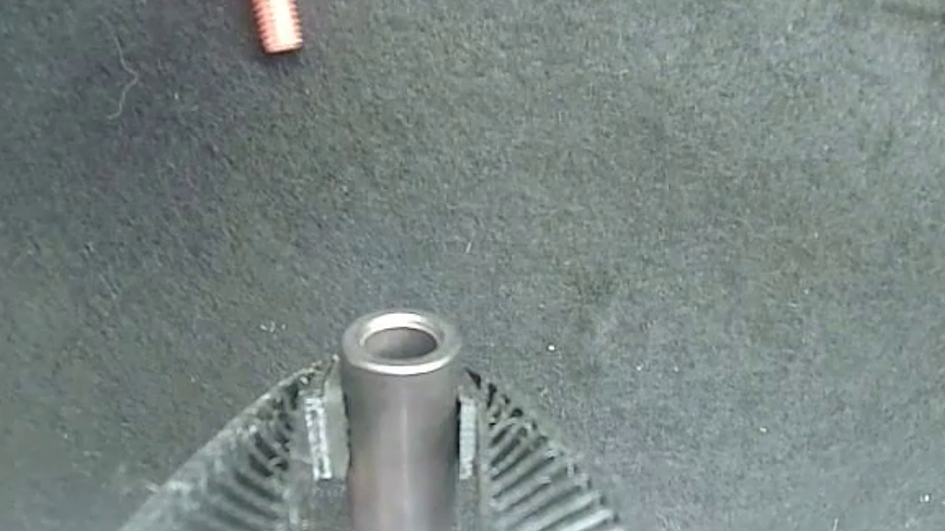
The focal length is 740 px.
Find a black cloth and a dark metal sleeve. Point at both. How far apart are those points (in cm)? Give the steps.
Black cloth: at (623, 121), depth ≈ 18.0 cm
Dark metal sleeve: at (403, 370), depth ≈ 11.6 cm
Difference in the image plane ≈ 7.2 cm
Depth difference = 18.0 - 11.6 = 6.4 cm
Straight-line distance = √(difference in the image plane² + depth difference²) = √(7.2² + 6.4²) = 9.6 cm
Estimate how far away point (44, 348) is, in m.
0.19
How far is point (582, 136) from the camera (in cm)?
18.0
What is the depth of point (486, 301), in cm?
18.6
